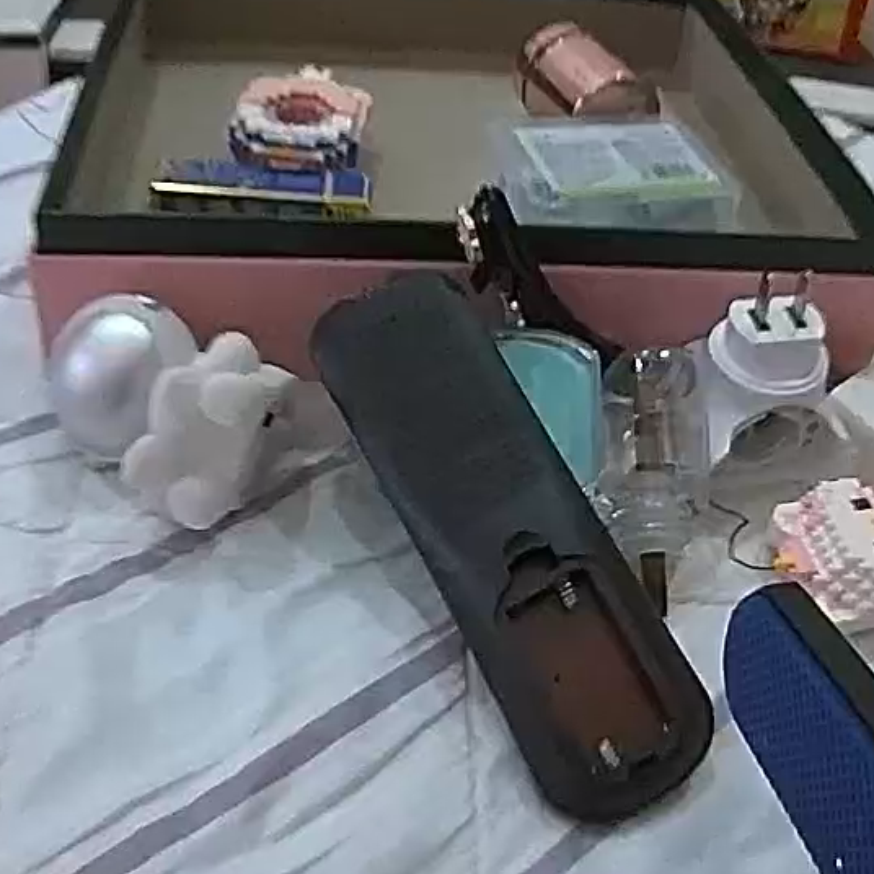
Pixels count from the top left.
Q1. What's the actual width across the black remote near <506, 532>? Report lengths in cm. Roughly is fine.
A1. Close to 4 cm.

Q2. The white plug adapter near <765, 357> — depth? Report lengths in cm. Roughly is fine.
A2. Somewhere near 26 cm.

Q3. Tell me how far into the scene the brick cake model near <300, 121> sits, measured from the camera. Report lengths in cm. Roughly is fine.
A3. The brick cake model near <300, 121> sits about 39 cm away.

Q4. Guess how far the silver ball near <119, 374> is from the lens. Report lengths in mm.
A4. Around 268 mm.

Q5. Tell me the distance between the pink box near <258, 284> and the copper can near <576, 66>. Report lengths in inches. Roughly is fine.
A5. Around 7 in, point to point.

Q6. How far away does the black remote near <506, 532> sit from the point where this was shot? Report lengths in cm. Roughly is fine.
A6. About 23 cm from the camera.

